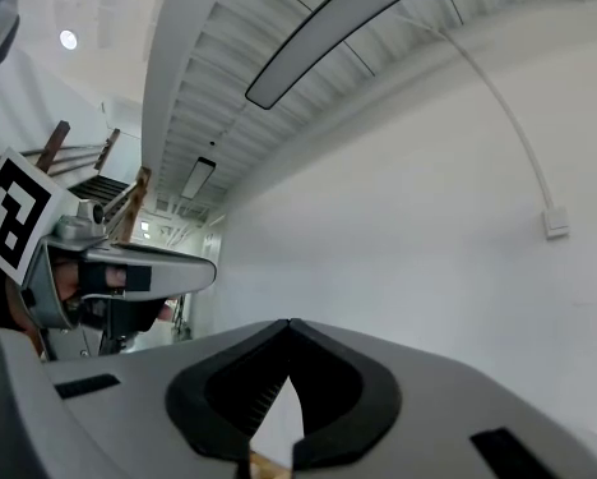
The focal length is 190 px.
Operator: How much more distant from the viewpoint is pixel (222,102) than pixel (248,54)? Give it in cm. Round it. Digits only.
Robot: 37
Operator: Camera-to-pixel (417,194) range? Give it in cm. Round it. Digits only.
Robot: 69
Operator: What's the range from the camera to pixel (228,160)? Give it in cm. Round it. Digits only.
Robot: 201
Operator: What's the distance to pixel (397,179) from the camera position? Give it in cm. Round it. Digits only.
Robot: 77
